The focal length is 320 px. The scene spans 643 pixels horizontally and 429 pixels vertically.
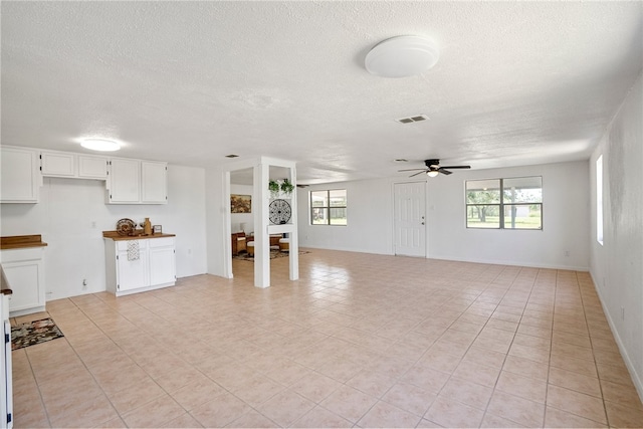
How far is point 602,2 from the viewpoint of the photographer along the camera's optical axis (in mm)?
1383

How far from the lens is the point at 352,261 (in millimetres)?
7879

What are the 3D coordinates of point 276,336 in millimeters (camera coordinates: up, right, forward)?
(-1252, -460, 3252)

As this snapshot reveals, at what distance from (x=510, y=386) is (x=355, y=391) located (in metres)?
1.14

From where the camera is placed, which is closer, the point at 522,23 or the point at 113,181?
the point at 522,23

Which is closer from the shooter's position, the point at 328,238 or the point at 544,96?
the point at 544,96

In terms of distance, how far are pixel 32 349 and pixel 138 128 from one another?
237cm

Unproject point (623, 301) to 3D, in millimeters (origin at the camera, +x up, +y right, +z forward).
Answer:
(-756, 2611, 2730)

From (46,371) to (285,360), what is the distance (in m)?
1.96

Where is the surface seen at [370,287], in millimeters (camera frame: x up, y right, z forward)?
(-1217, 808, 5238)

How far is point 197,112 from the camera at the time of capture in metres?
2.83

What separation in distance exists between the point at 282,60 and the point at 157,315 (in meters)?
3.49

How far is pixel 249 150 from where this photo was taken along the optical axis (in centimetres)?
459

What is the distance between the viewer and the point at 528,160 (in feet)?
19.2

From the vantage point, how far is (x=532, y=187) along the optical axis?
21.9 feet

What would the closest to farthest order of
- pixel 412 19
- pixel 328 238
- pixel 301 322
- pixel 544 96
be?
pixel 412 19 → pixel 544 96 → pixel 301 322 → pixel 328 238

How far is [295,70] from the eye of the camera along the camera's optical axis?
2.03 metres

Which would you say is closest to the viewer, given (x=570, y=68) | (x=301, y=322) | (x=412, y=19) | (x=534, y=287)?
(x=412, y=19)

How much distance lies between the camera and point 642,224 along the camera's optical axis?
2.08 metres

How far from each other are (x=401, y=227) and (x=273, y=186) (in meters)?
4.48

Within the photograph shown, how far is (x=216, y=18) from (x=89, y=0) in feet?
1.65

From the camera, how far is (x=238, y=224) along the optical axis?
32.7 ft

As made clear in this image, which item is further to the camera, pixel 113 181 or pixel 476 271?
pixel 476 271
